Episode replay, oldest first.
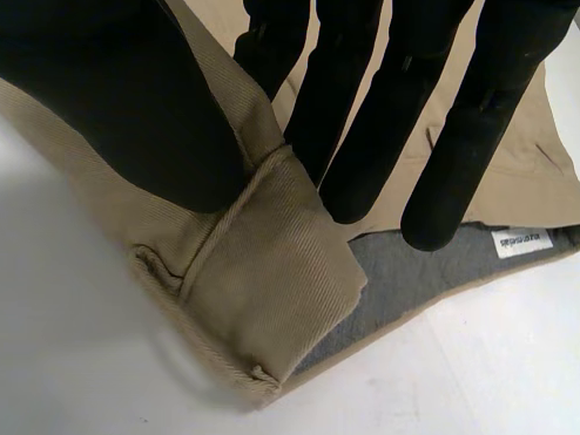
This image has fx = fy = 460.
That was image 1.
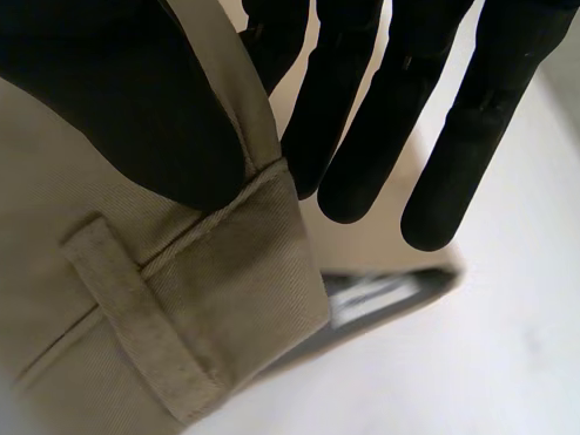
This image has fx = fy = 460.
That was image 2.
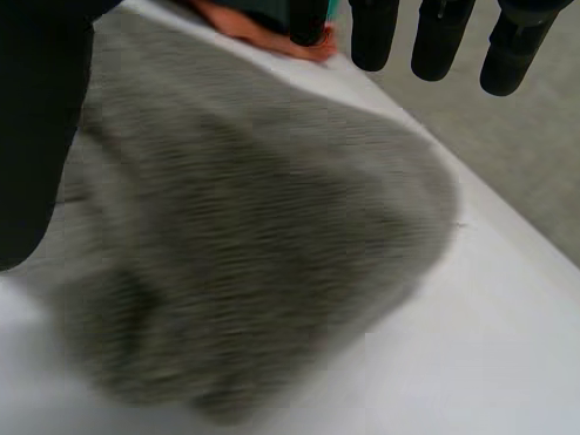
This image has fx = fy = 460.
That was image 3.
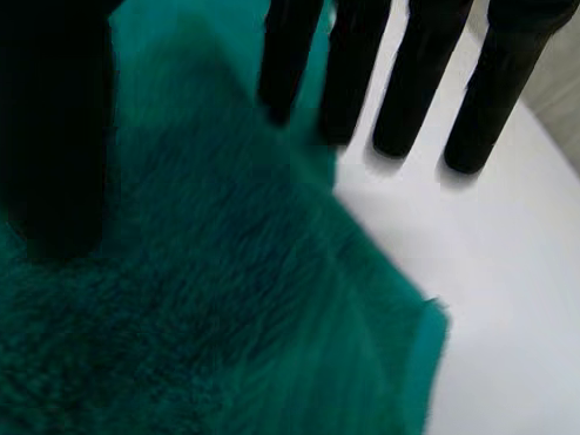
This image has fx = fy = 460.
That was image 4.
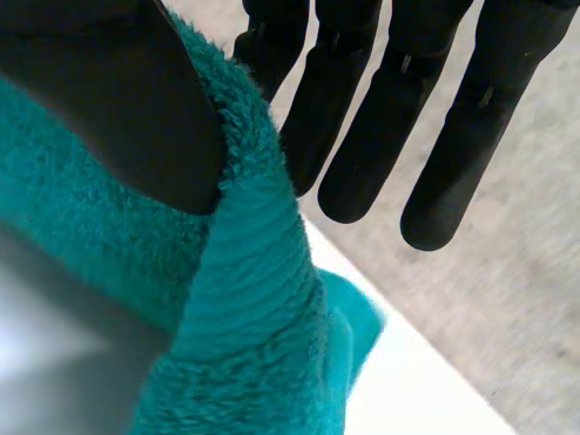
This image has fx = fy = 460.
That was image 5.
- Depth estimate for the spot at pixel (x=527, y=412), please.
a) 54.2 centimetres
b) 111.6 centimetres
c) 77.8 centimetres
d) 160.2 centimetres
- a
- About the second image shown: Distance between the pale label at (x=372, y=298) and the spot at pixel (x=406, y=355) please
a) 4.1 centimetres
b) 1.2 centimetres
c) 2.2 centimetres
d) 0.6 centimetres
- a
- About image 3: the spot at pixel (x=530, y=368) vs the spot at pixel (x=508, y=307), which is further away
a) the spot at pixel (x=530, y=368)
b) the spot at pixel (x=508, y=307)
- b
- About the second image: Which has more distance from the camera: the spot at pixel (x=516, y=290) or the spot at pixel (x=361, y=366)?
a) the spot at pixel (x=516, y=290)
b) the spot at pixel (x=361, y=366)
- a
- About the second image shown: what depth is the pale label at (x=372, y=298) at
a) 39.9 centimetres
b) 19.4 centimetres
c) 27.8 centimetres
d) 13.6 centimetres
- c
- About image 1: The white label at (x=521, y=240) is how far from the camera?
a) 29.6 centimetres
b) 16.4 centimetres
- a
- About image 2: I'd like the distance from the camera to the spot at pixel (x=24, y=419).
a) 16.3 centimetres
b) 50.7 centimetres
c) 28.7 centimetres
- a
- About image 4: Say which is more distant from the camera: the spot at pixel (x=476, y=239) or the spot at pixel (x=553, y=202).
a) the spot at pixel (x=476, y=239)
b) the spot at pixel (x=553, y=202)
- b
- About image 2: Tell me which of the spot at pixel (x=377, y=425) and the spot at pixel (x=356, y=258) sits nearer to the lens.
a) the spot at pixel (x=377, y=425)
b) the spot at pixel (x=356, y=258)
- a
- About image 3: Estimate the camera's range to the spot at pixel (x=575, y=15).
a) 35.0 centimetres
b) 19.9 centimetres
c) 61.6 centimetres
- c
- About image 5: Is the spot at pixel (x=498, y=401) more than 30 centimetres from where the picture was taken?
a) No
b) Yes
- b
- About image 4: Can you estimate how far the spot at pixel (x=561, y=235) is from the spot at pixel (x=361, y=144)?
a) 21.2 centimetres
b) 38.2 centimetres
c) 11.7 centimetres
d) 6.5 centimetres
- a
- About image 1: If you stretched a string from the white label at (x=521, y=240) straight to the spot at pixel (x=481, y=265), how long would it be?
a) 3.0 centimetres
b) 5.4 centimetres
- b
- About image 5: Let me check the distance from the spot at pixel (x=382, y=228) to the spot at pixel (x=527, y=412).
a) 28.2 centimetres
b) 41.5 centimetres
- a
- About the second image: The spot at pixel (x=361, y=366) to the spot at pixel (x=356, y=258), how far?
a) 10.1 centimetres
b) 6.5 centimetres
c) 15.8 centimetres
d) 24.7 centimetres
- b
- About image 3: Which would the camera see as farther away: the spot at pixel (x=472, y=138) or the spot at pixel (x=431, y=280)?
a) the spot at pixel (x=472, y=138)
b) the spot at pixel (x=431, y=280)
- a
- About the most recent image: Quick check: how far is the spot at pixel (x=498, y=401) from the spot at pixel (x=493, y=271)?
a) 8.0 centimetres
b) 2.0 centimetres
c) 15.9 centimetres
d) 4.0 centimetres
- c
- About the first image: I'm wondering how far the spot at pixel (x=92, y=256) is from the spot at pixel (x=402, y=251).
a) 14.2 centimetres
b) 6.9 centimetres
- a
